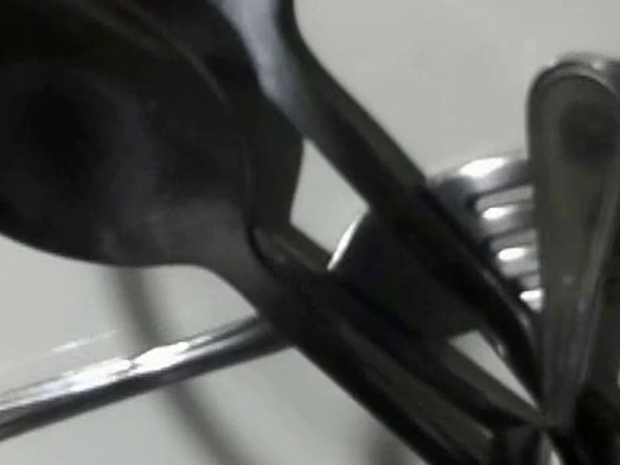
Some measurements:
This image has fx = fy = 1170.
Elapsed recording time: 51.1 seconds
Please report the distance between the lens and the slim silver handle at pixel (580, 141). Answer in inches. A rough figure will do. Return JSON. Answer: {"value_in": 6}
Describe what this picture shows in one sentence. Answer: A close-up view shows several pieces of metal cutlery, including a spoon and a fork, crossing over each other against a pale surface.
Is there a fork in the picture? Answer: Yes, a metal fork is partly visible behind the other cutlery.
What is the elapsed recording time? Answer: The elapsed recording time is 51.1 seconds.
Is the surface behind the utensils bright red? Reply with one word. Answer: No
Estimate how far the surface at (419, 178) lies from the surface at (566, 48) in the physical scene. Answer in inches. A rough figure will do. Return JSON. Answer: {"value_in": 1}
